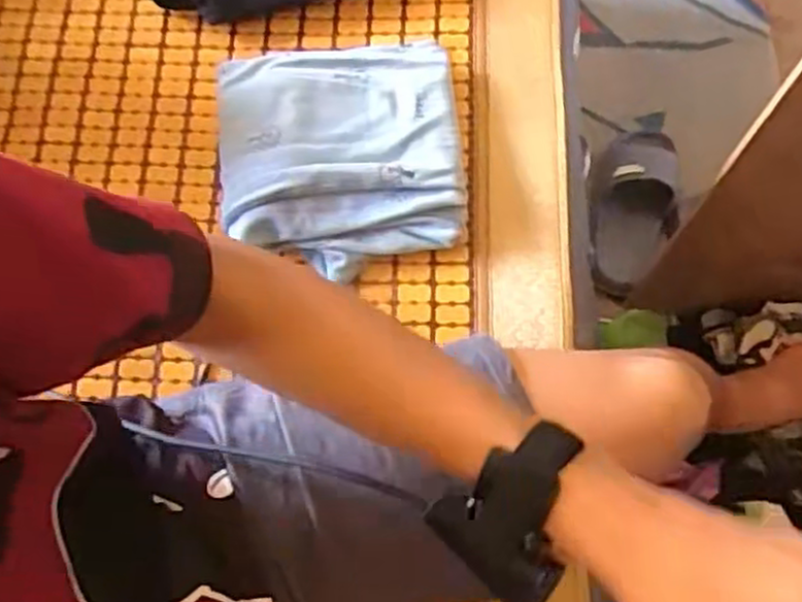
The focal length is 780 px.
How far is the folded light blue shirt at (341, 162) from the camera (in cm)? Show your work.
Edge pixels: (218, 162), (463, 162)
True size ~ 21.5 cm
Size in the image = 463 - 218 = 245 px
Distance from the camera = focal length * true size / size in the image = 780 * 21.5 / 245 = 68.4 cm
